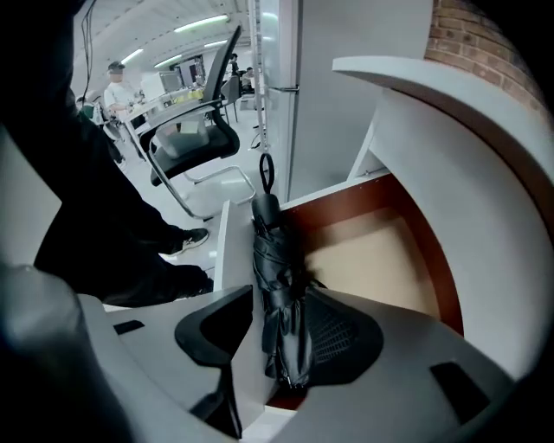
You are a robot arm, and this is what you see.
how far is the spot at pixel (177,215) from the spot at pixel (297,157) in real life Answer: 843 mm
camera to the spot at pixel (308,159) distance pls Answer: 487 mm
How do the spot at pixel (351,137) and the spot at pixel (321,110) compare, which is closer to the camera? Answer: The spot at pixel (321,110)
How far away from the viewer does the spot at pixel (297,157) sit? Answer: 474 mm
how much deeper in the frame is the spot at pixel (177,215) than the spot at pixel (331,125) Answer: 396 mm
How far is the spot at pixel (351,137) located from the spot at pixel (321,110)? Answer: 175 mm
